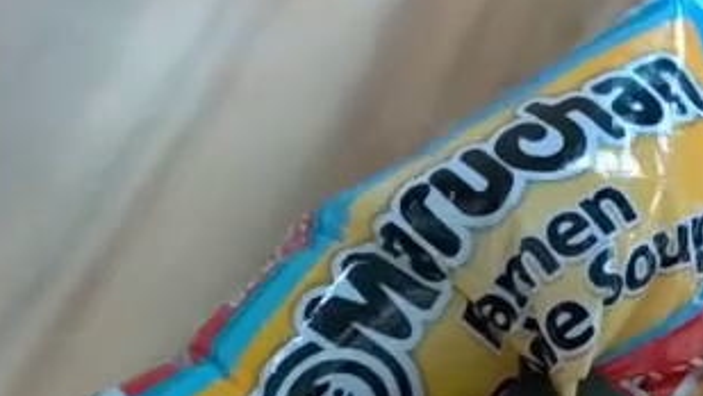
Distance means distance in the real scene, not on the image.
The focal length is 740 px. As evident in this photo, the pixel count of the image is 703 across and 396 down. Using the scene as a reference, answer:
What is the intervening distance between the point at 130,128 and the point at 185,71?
0.041 ft

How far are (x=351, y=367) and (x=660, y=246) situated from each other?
0.047 metres

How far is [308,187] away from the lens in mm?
131

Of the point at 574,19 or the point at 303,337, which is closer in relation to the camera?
the point at 303,337

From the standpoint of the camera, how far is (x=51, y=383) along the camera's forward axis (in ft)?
0.415

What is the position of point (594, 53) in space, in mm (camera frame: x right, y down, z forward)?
(37, -22, 110)

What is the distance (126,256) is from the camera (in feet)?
0.419

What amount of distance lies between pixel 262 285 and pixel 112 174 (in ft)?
0.118

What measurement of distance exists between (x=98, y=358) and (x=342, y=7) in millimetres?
71

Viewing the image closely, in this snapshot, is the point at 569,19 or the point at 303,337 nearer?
the point at 303,337

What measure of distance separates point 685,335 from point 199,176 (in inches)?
3.23

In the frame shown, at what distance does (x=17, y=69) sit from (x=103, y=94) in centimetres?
1.2

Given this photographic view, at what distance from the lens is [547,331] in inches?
3.79

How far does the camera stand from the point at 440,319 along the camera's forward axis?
101 millimetres

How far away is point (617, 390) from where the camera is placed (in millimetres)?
91

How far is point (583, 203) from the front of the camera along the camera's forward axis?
0.100m

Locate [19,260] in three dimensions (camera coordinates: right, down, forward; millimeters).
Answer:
(-51, 10, 126)

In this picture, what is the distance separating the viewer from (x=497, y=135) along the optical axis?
0.342ft

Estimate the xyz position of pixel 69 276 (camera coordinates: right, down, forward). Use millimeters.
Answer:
(-44, 13, 127)

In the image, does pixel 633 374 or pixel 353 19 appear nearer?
pixel 633 374

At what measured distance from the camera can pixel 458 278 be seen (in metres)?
0.101
